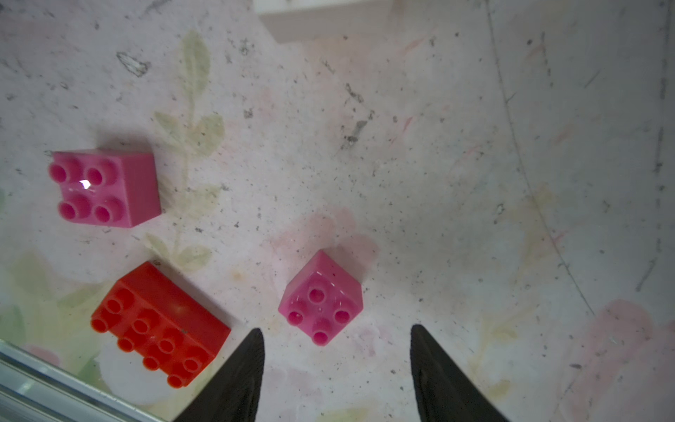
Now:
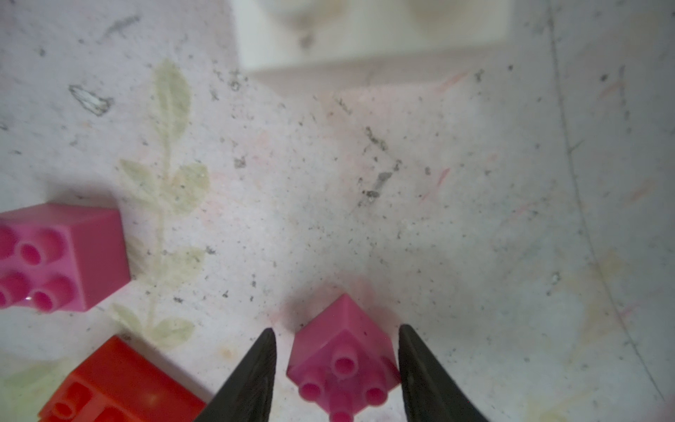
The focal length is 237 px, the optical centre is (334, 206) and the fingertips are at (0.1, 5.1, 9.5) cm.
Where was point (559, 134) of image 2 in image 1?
[497, 88]
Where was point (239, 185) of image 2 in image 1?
[247, 132]
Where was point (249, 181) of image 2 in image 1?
[255, 129]
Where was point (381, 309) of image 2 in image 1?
[361, 236]
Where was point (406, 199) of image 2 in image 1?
[379, 142]
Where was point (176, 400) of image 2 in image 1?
[197, 315]
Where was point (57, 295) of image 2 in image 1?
[112, 210]
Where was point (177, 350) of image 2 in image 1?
[197, 274]
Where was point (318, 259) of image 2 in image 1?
[310, 194]
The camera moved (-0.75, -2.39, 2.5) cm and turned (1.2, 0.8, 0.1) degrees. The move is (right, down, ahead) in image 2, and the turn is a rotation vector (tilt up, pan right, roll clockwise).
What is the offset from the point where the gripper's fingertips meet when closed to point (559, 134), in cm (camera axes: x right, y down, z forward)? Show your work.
In image 1: (497, 88)
Lens distortion: small
Without the rotation = (497, 88) rotated by (-1.2, -0.8, -0.1) degrees = (490, 95)
Parallax in x = 490 - 559 = -69 px
Pixels from centre = 490 - 334 = 156 px
Depth = (focal length × move right - pixels from centre × move ahead) / parallax = (237 × (-0.75) - 156 × 2.5) / (-69) = (-177.75 - 390) / (-69) = -567.75 / (-69) = 8.2 cm
Right of the camera ≈ 7.9 cm
Down from the camera ≈ -2.3 cm
Offset = (right, down, depth) - fingertips = (7.9, -2.3, 8.2) - (0.1, 5.1, 9.5) = (7.8, -7.4, -1.3) cm
Between the fingers? no
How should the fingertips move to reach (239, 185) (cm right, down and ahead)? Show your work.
In image 1: (247, 132)
Lens distortion: small, but non-square pixels can throw off triangulation
Estimated depth ≈ 9.2 cm
Right of the camera = (x - centre x) × depth / focal length = (239 - 334) × 9.2 / 237 = -3.7 cm
Down from the camera = (y - centre y) × depth / focal length = (185 - 206) × 9.2 / 237 = -0.8 cm
Offset = (right, down, depth) - fingertips = (-3.7, -0.8, 9.2) - (0.1, 5.1, 9.5) = (-3.8, -5.9, -0.3) cm
Between the fingers? no
